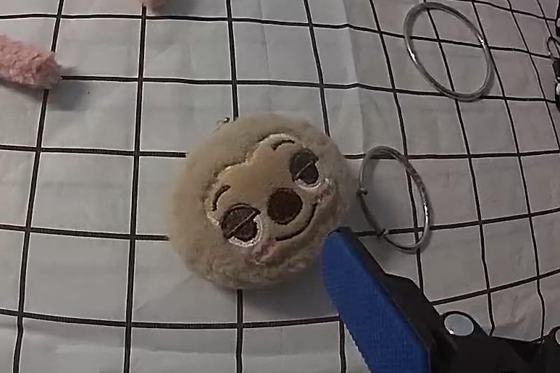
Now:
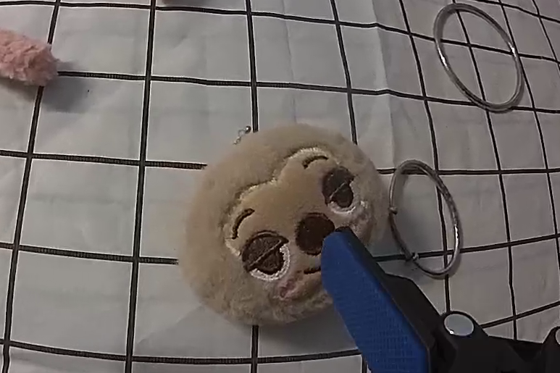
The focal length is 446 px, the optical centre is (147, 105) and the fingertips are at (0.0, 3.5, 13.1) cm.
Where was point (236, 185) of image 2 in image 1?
[214, 165]
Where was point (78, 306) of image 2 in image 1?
[83, 278]
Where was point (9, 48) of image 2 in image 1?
[18, 56]
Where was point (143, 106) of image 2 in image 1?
[137, 105]
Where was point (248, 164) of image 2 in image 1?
[224, 148]
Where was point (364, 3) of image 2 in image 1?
[336, 6]
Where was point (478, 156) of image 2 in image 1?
[447, 141]
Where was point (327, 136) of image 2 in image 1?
[294, 123]
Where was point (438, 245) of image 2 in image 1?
[408, 222]
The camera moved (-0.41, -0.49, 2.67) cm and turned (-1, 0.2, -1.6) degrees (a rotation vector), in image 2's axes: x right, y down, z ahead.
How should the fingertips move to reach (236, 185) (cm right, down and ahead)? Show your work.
Match in image 1: (214, 165)
Lens distortion: small
With the camera's turn undone = (214, 165) rotated by (1, -0.2, 1.6) degrees = (211, 159)
Shift in y = 159 − 185 = -26 px
Pixels from centre = 159 − 105 = 54 px
Depth = (focal length × move down − pixels from centre × move ahead) ÷ shift = (446 × (-0.49) − 54 × 2.67) ÷ (-26) = (-218.54 − 144.18) ÷ (-26) = -362.72 ÷ (-26) = 14.0 cm
Right of the camera = (x − centre x) × depth ÷ focal length = (236 − 147) × 14.0 ÷ 446 = 2.8 cm
Down from the camera = (y − centre y) × depth ÷ focal length = (185 − 105) × 14.0 ÷ 446 = 2.5 cm
From the fingertips = (right, down, depth) − fingertips = (2.8, 2.5, 14.0) − (0.0, 3.5, 13.1) = (2.8, -1.0, 0.9) cm
Between the fingers? maybe
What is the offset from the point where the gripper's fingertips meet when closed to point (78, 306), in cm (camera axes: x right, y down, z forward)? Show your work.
Match in image 1: (83, 278)
Lens distortion: too large to triangulate
Depth by eye ≈ 15.4 cm
Right of the camera ≈ -2.6 cm
Down from the camera ≈ 7.6 cm
From the fingertips = (right, down, depth) − fingertips = (-2.6, 7.6, 15.4) − (0.0, 3.5, 13.1) = (-2.6, 4.1, 2.3) cm
Between the fingers? no
